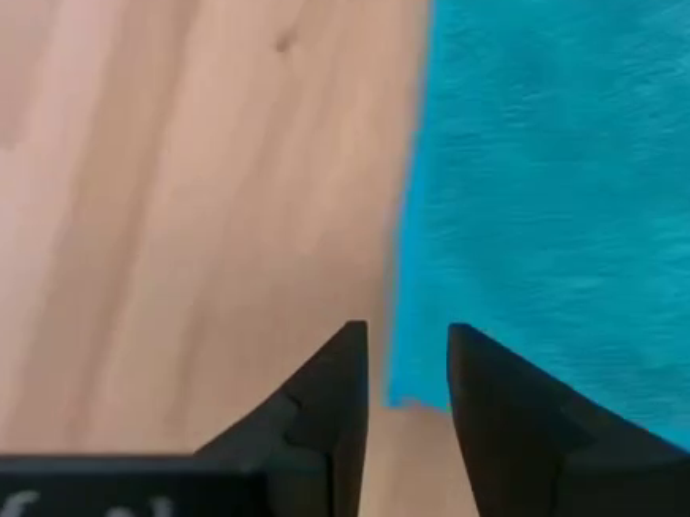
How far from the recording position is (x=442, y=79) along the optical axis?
0.513 ft

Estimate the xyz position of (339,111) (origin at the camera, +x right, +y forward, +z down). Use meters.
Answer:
(-0.002, 0.163, -0.046)

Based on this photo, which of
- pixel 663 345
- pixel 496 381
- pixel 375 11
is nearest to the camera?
pixel 496 381

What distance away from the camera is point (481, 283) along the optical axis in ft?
0.497

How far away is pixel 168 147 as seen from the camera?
0.167 m

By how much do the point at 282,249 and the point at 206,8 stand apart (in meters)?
0.083

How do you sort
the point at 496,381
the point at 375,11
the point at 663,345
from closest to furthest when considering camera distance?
the point at 496,381
the point at 663,345
the point at 375,11

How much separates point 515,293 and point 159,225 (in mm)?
112

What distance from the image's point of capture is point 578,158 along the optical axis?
15.0 centimetres

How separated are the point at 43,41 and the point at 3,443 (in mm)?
130

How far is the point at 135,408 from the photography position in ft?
0.530

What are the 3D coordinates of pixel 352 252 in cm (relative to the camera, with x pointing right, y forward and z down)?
(0.2, 15.9, -0.2)

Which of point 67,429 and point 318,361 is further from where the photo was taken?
point 67,429

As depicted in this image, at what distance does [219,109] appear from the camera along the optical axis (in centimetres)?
16.6

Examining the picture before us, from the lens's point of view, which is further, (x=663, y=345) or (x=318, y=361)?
(x=663, y=345)

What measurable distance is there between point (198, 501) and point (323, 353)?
0.050 metres

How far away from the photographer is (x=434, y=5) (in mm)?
160

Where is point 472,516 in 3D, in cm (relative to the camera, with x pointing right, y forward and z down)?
(3.8, 14.9, 7.6)

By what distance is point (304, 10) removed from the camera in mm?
166

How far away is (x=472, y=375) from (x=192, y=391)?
0.336ft

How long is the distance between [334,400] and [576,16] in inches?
5.70

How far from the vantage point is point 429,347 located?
15.2cm

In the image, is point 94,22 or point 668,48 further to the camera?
point 94,22
